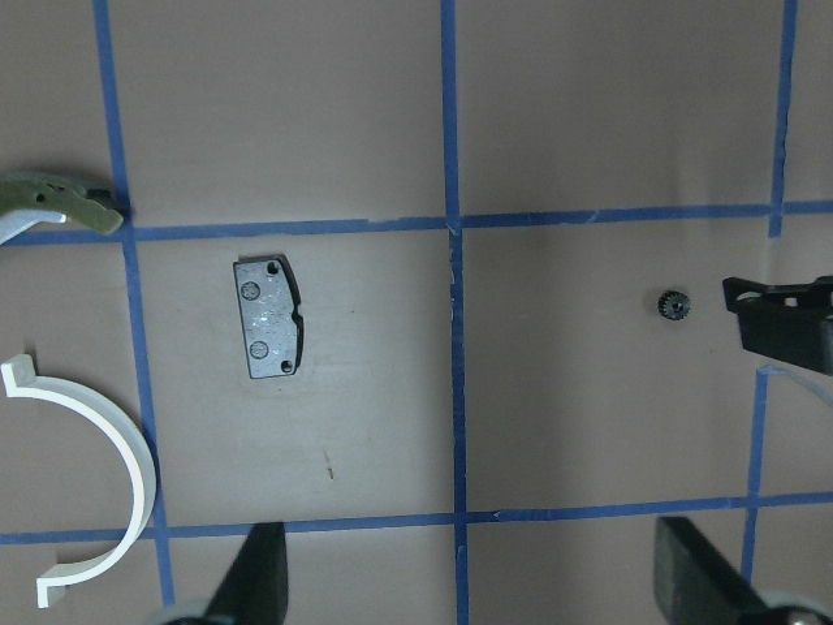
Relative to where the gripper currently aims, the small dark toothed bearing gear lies 18.1 centimetres right and 3.0 centimetres up.
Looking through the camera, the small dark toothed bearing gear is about 46.3 centimetres away.
